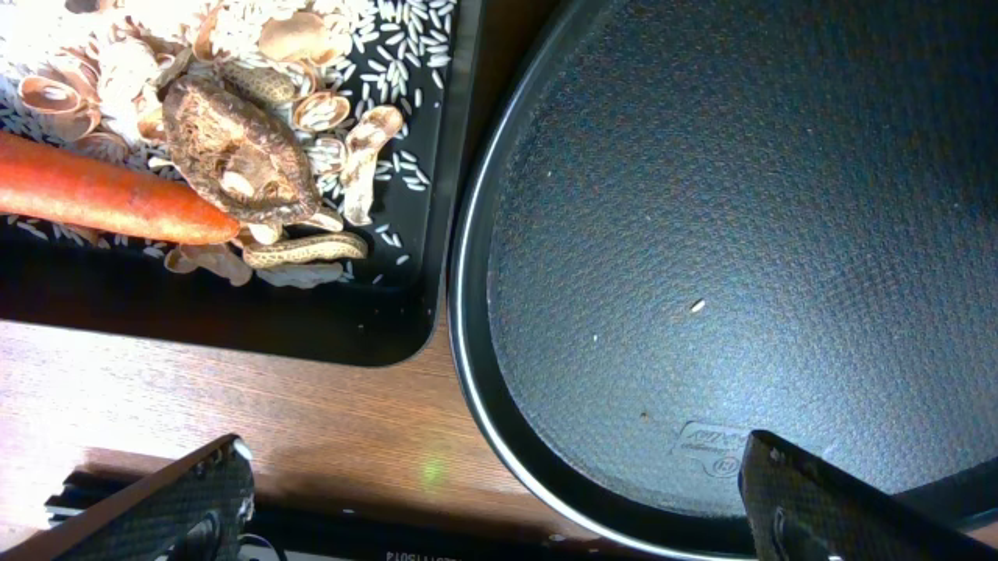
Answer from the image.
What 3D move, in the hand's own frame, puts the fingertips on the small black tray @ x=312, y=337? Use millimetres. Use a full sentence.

In the gripper's frame, the offset from the fingertips to the small black tray @ x=312, y=337 is 73 millimeters left, 35 millimeters down and 97 millimeters forward.

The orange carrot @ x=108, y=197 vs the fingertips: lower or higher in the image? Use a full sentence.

In the image, the orange carrot @ x=108, y=197 appears higher than the fingertips.

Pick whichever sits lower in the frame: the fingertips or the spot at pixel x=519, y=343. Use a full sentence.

In the frame, the fingertips appear lower than the spot at pixel x=519, y=343.

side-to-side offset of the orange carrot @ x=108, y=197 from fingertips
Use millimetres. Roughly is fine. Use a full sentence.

The lateral shift required before the jaws line up with the orange carrot @ x=108, y=197 is 139 millimeters left.

